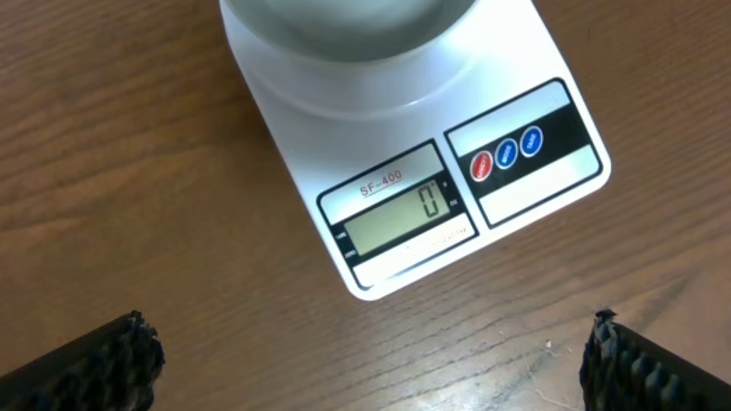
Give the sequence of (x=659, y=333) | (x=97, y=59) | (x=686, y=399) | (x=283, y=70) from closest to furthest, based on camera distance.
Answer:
(x=686, y=399) < (x=283, y=70) < (x=659, y=333) < (x=97, y=59)

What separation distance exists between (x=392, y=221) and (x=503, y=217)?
2.26 inches

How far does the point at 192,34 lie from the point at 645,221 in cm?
27.5

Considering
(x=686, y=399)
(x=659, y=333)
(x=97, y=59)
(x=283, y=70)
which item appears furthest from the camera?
(x=97, y=59)

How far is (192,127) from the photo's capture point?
25.8 centimetres

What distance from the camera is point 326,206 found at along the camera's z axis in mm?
232

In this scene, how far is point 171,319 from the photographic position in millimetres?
254

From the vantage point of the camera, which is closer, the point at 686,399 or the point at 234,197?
the point at 686,399

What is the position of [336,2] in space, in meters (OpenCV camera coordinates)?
(-0.014, -0.099, 0.216)

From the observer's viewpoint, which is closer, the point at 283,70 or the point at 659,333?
the point at 283,70

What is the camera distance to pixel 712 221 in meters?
0.241

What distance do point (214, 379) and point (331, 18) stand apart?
199 millimetres

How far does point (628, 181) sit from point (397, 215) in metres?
0.129

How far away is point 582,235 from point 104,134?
0.274 m

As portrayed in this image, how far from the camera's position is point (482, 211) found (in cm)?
23.2

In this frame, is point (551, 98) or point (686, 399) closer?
point (686, 399)

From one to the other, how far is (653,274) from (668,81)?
10.7 cm

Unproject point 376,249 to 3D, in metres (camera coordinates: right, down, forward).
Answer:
(0.006, 0.022, 0.233)

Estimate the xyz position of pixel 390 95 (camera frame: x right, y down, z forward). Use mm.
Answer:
(12, -53, 216)

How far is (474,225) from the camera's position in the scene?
0.233 metres

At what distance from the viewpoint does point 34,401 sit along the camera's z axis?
6.7 cm

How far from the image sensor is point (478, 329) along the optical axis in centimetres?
24.5

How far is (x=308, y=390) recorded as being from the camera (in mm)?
248
